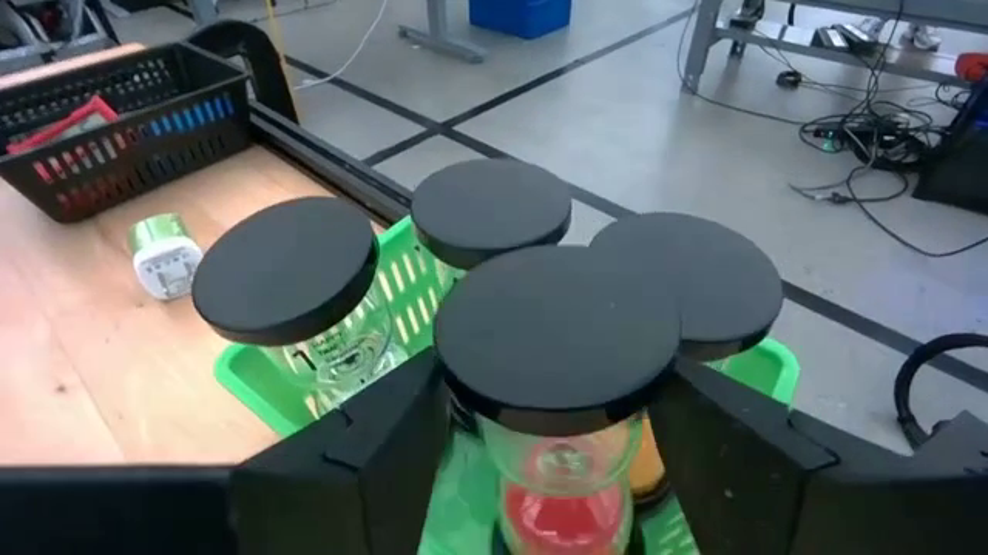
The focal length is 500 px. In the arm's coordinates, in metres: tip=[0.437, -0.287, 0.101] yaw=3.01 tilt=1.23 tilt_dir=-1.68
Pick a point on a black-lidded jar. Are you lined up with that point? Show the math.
Black-lidded jar: at (559, 333)
Spot straight below the gripper: (545, 365)
Error right in the picture ≈ 0.002 m
Error up in the picture ≈ -0.013 m (measured parallel to the ground, though from here the point appears above the landing spot)
Picture right, in the arm's axes = (cos(yaw), sin(yaw)) = (cos(3.01), sin(3.01)) = (-0.991, 0.131)
Picture up, in the arm's axes = (-sin(yaw), cos(yaw)) = (-0.131, -0.991)
Move = error right × picture right + error up × picture up = 0.002 × (-0.991, 0.131) + (-0.013) × (-0.131, -0.991) = (0.000, 0.013) m
Goal = tip + move = (0.437, -0.287) + (0.000, 0.013) = (0.437, -0.274) m
Distance to move = √(0.000² + 0.013²) = 0.013 m
Lined up (within 0.02 m)? 0.013 < 0.02, so yes
